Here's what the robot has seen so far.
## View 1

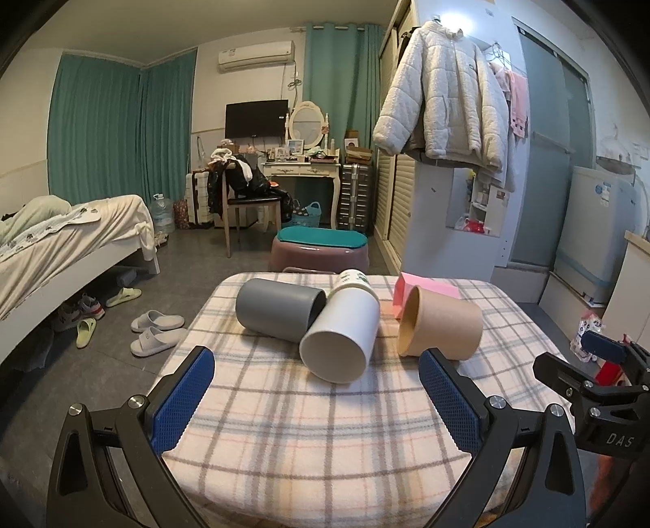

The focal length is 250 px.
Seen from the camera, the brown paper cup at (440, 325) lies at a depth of 0.242m.
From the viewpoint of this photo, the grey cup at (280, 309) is 0.284m away.
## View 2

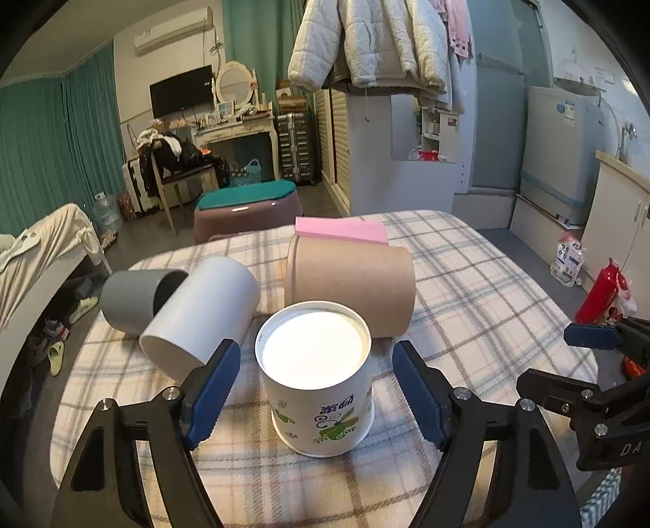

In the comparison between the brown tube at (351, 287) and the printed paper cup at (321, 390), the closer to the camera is the printed paper cup.
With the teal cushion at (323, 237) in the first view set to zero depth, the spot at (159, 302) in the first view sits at 0.394m.
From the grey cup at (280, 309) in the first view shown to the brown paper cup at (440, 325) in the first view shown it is 0.179m.
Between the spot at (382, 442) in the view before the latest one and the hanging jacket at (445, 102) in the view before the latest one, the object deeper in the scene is the hanging jacket at (445, 102) in the view before the latest one.
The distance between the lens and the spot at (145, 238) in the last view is 1.744m.
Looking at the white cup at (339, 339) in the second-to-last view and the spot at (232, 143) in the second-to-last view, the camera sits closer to the white cup at (339, 339) in the second-to-last view.
